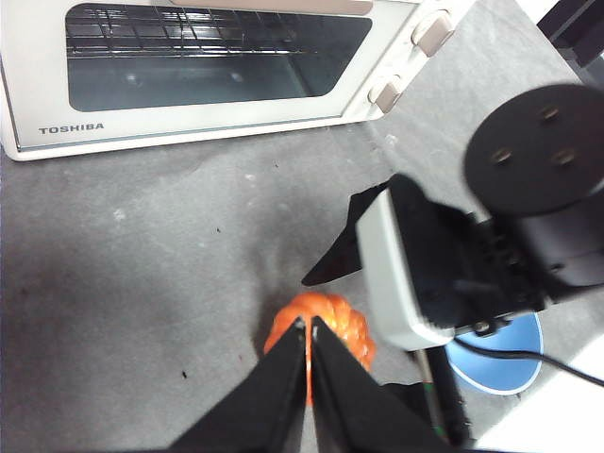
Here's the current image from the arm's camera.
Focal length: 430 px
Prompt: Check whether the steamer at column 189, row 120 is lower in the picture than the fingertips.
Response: No

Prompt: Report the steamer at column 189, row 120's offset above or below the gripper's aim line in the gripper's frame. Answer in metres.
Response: Up: 0.029 metres

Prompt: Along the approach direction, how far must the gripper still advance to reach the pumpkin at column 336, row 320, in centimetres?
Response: About 16.9 centimetres

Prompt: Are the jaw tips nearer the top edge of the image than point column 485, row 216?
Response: No

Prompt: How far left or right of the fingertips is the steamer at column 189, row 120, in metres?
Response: Left: 0.101 metres

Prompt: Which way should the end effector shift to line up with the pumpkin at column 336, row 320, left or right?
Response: Right

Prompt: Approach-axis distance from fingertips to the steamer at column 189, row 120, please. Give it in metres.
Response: About 0.260 metres

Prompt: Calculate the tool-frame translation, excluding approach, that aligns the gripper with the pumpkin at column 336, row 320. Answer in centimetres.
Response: Right: 1.9 centimetres, down: 10.5 centimetres

